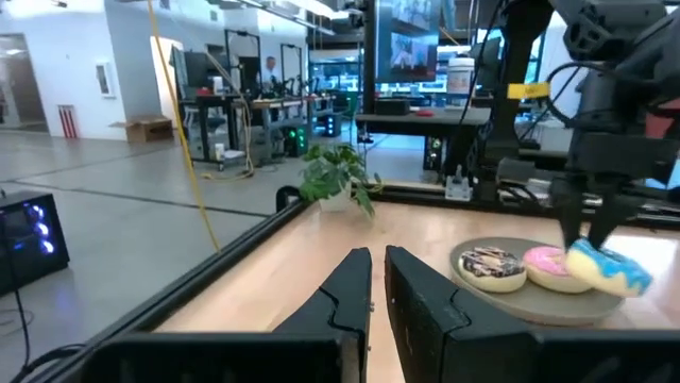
the pink donut located at (553, 265) depth from viewpoint = 0.41 m
depth of the brown drizzled donut located at (491, 265) = 0.42 m
the spot at (309, 247) range from camera = 0.54 m
distance from the spot at (46, 280) to the brown drizzled donut located at (491, 265) = 2.23 m
farther from lens, the spot at (46, 280) or the spot at (332, 16) = the spot at (332, 16)
camera depth of the spot at (565, 320) = 0.35 m
the pink donut located at (553, 265) to the spot at (332, 16) dist = 4.94 m
